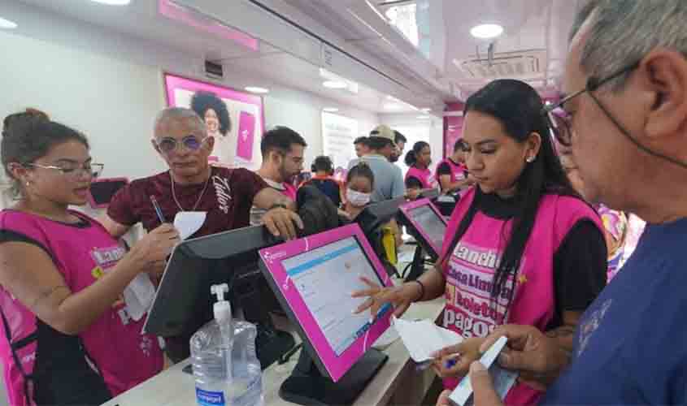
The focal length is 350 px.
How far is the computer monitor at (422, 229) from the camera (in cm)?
158.0
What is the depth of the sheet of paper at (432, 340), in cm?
74.5
